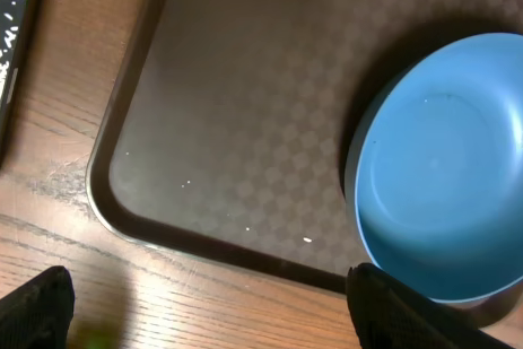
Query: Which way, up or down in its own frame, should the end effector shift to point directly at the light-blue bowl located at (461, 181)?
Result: It's down in the gripper's frame.
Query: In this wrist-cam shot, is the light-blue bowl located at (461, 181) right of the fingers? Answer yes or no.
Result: yes
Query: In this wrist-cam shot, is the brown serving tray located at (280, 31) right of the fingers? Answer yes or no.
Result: yes
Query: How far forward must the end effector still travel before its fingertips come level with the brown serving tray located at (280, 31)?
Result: Around 21.3 centimeters forward.
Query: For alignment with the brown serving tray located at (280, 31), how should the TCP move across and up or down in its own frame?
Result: Shift 5.1 centimeters right and 3.5 centimeters up.
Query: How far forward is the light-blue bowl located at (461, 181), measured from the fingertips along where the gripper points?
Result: Around 20.8 centimeters forward.
